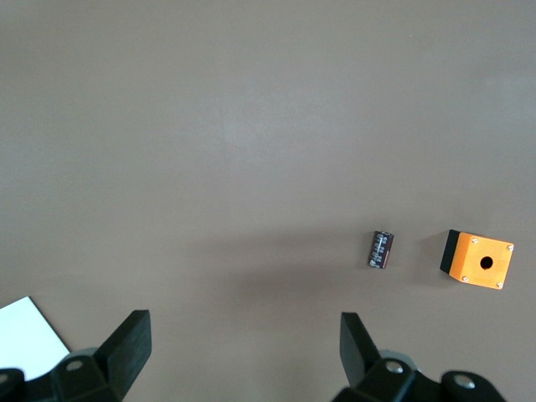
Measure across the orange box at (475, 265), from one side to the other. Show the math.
True span ≈ 7.8 cm
Edge pixels: (471, 283), (482, 236)
Span in pixels = sqrt((482 - 471)^2 + (283 - 236)^2) = 48 px
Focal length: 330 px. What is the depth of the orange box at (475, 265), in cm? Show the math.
Depth = focal length * true span / span in pixels = 330 * 7.8 / 48 = 53.6 cm
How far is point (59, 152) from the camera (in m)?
0.566
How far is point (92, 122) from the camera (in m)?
0.560
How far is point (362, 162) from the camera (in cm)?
56.3
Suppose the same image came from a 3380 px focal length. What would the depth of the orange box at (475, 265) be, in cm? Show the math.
Depth = focal length * true span / span in pixels = 3380 * 7.8 / 48 = 549.2 cm
